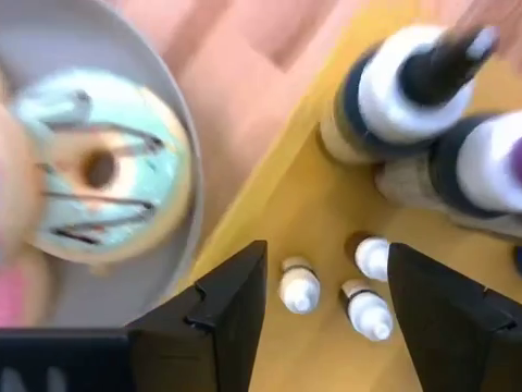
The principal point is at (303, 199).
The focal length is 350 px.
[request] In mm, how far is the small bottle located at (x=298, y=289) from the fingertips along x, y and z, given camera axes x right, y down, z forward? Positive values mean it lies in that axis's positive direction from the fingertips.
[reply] (-12, 17, 33)
